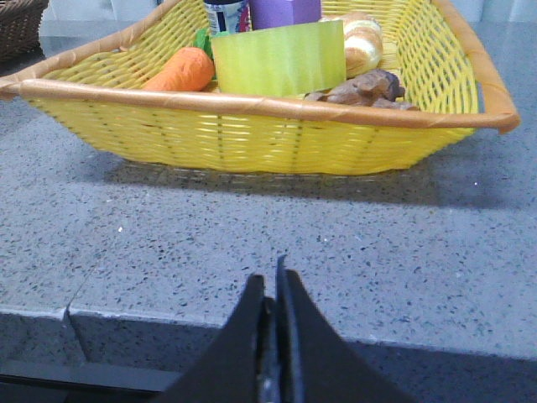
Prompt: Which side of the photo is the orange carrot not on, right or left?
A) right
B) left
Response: A)

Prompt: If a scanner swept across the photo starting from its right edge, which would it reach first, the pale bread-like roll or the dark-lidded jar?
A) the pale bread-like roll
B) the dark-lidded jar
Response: A)

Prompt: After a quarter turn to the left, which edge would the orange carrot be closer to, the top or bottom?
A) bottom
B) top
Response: A)

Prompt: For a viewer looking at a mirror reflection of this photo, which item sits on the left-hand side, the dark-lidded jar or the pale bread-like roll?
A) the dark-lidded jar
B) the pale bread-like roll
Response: B)

